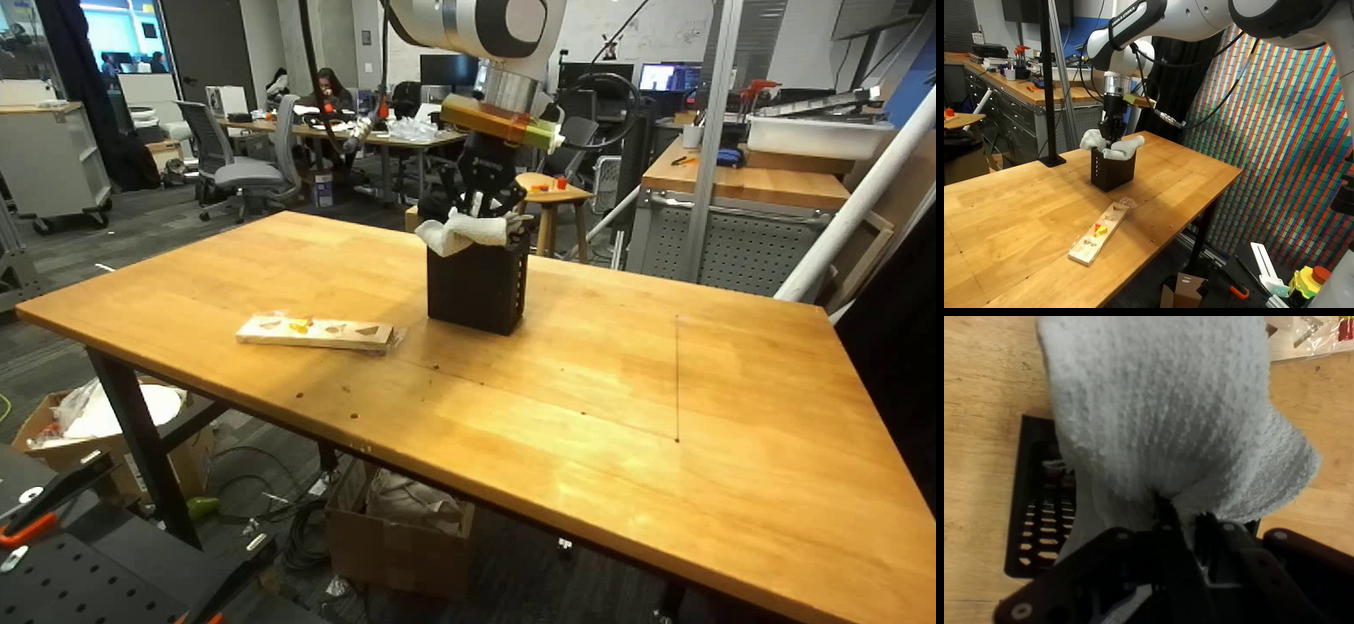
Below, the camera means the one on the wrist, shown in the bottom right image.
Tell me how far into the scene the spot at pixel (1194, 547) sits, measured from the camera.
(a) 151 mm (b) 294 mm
a

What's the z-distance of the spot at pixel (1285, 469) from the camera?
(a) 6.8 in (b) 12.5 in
a

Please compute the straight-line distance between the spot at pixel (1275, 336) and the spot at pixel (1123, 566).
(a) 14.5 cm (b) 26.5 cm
b

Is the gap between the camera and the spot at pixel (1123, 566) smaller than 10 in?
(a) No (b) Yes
b

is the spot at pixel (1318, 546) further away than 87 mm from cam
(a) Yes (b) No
a

